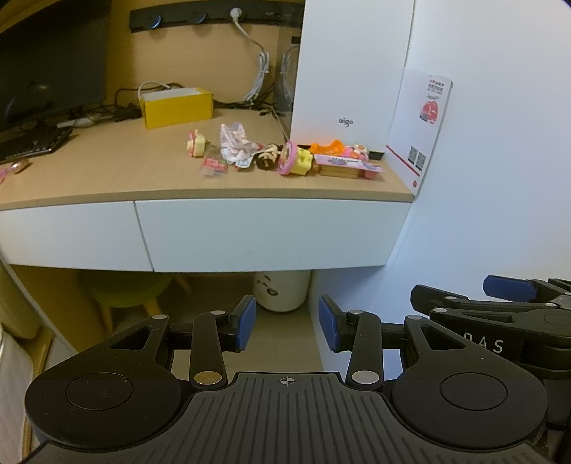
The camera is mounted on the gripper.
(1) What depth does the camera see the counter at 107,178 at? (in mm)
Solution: 372 mm
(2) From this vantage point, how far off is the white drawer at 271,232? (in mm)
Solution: 432 mm
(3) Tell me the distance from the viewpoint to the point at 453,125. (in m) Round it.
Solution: 0.31 m
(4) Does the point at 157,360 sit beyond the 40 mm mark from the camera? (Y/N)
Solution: Y
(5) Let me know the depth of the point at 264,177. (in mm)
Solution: 407 mm
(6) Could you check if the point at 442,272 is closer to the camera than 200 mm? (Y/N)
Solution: N
